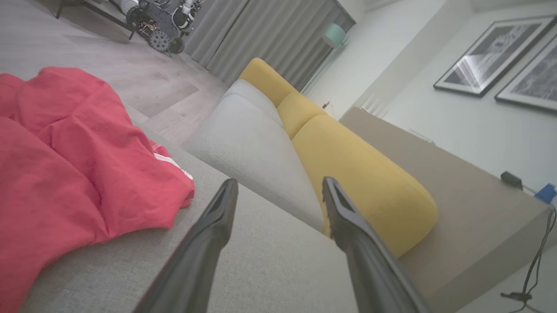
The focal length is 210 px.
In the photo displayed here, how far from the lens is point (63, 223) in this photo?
0.570ft

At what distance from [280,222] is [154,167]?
1.013 ft

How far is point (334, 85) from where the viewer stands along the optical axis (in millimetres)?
2534

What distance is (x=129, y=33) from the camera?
6.758 ft

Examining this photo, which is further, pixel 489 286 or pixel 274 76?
pixel 274 76

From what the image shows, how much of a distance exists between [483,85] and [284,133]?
1303 mm

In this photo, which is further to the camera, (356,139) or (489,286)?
(356,139)

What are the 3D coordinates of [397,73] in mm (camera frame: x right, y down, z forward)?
(1052, -824, 1856)

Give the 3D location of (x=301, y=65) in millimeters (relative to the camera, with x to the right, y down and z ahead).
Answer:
(382, -1655, 3494)

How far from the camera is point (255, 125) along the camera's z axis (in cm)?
109.5

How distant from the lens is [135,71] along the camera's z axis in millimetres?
1519

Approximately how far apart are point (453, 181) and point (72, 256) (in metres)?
1.186

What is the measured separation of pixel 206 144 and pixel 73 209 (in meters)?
0.504

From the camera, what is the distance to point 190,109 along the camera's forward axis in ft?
5.546

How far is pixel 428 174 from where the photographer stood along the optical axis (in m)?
1.009

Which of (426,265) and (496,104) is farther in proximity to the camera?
(496,104)

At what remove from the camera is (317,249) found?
507 mm

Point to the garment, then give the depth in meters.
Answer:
(65, 165), 0.185 meters
